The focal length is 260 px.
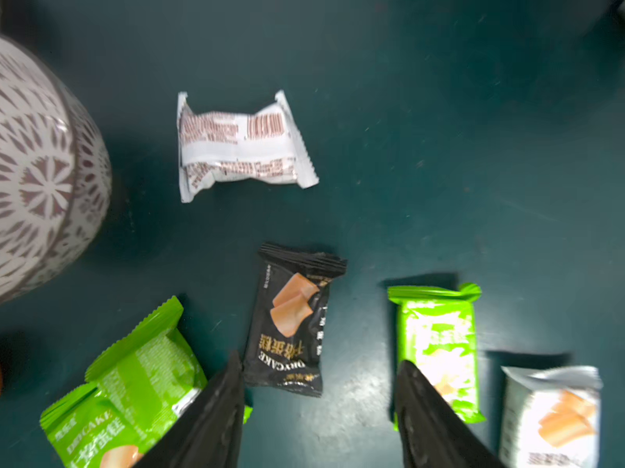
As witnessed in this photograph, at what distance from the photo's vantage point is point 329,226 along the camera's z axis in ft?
0.54

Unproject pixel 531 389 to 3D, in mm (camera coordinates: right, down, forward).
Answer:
(123, 82, 145)

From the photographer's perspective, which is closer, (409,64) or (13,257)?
(13,257)

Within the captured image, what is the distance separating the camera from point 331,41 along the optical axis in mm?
165

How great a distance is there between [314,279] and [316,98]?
10.6cm

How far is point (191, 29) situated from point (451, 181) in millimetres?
189

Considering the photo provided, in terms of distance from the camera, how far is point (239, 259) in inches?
6.54

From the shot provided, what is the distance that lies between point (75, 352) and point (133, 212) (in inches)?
3.45

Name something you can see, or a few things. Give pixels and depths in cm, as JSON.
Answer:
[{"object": "black cookie", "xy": [293, 320], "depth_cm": 15.0}, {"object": "mat", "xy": [477, 162], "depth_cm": 16.2}, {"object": "white cookie", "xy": [238, 145], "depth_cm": 14.5}]

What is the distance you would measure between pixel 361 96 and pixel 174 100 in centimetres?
11.8

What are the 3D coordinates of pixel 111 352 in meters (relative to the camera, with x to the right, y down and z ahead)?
(-0.109, 0.061, 0.149)

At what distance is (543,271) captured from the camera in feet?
0.53

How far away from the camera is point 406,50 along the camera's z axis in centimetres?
16.4

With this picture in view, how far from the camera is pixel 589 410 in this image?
142 mm

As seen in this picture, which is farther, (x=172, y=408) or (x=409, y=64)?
(x=409, y=64)

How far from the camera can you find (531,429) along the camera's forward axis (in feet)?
0.48

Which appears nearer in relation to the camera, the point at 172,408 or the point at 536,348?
the point at 172,408

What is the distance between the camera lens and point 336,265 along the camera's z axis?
158 millimetres
